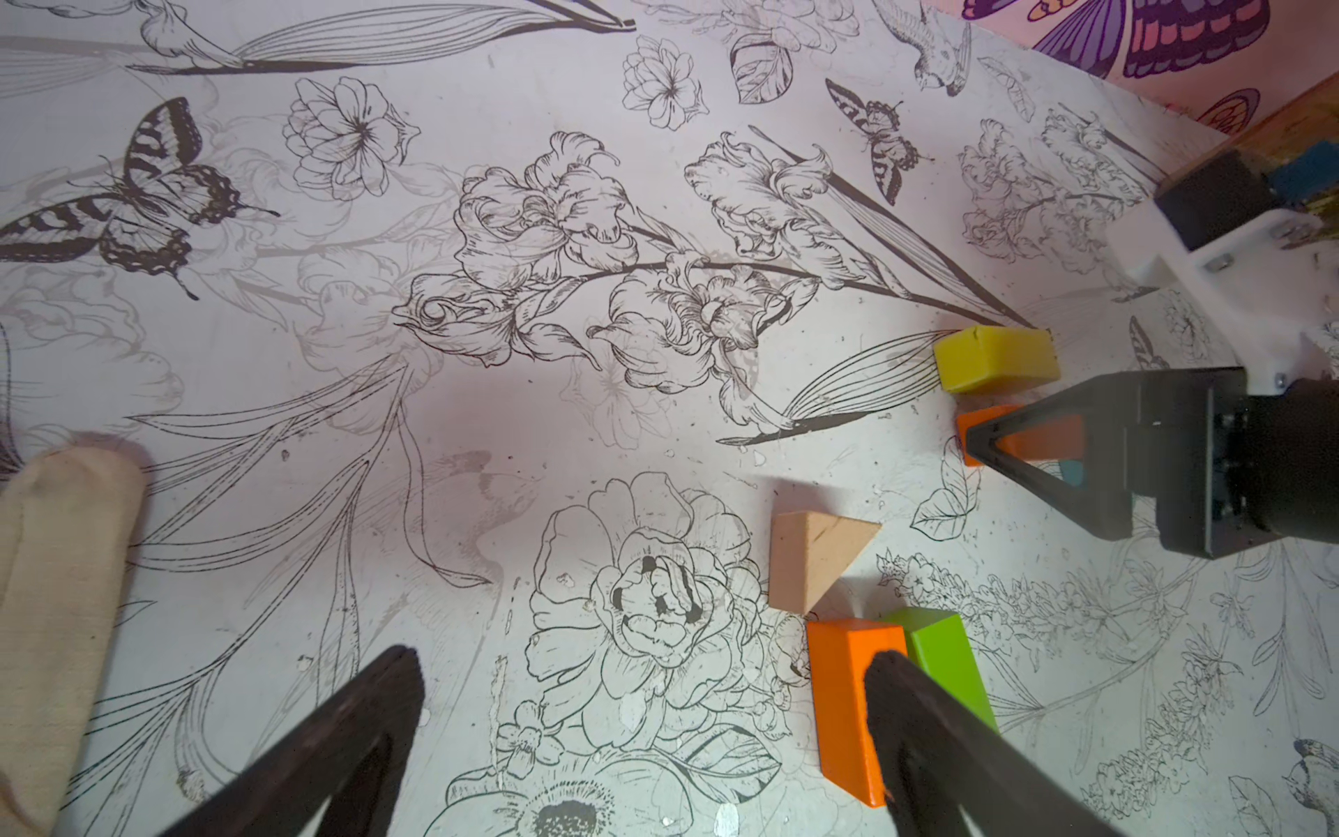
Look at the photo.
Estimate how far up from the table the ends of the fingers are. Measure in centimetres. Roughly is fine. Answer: 11 centimeters
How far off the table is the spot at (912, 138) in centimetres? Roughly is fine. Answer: 0 centimeters
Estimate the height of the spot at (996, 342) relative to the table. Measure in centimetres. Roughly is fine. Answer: 3 centimeters
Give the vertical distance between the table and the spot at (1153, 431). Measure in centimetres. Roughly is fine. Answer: 9 centimeters
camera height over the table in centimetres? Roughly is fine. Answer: 21 centimeters
